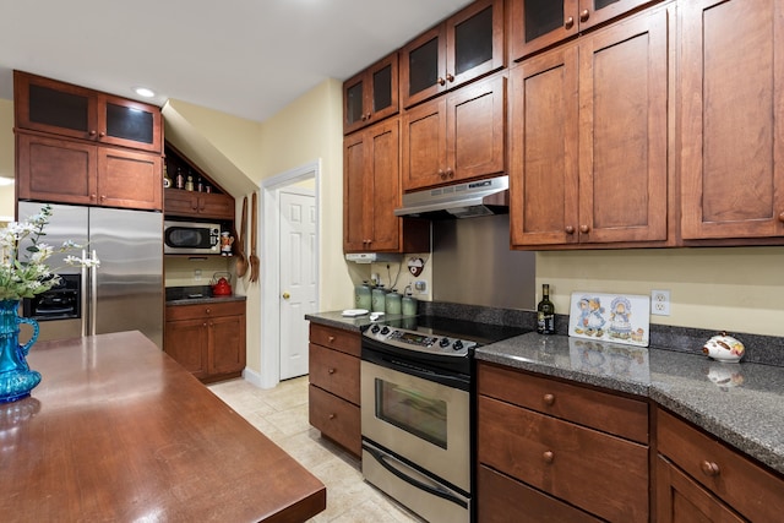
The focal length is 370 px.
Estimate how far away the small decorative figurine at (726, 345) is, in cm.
148.3
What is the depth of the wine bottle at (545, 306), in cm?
202.5
